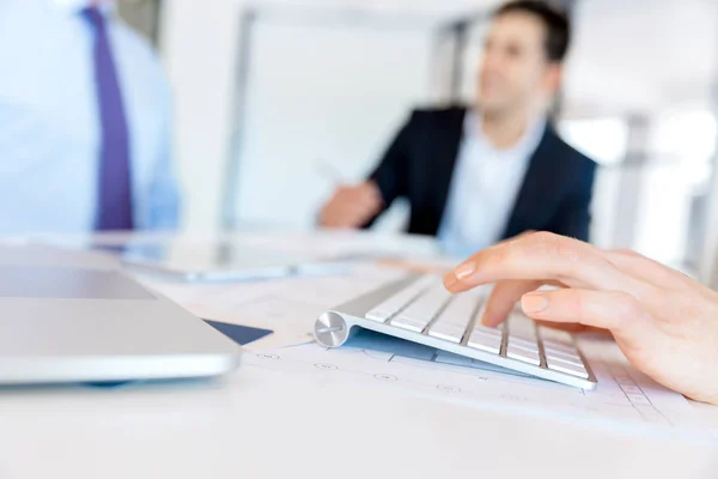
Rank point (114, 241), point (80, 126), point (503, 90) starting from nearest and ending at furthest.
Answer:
point (114, 241) → point (80, 126) → point (503, 90)

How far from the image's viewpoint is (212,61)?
188 inches

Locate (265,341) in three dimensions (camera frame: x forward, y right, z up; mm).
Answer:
(441, -63, -68)

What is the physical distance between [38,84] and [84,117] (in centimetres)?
12

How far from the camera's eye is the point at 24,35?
1451mm

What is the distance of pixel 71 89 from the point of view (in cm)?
150

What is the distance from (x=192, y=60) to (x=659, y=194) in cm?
330

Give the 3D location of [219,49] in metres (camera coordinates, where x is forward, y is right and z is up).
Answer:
(4.78, -1.01, 1.38)

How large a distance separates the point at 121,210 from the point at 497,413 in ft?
4.65

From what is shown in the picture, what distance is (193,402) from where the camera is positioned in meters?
0.30

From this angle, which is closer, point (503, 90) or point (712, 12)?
point (503, 90)

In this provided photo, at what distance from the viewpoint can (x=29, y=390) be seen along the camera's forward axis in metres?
0.29

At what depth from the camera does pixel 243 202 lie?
5.10 metres

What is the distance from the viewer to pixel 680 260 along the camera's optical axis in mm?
3887

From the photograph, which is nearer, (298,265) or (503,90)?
(298,265)

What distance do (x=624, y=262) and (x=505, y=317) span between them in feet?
0.36

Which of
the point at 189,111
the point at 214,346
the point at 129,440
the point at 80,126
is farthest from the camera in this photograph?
the point at 189,111

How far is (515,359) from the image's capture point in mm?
418

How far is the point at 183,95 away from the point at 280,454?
4769 mm

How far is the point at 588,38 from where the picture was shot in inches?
166

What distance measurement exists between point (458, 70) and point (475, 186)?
10.3ft

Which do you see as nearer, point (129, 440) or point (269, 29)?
point (129, 440)

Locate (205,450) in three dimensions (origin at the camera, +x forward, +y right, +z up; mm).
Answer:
(250, -58, -80)
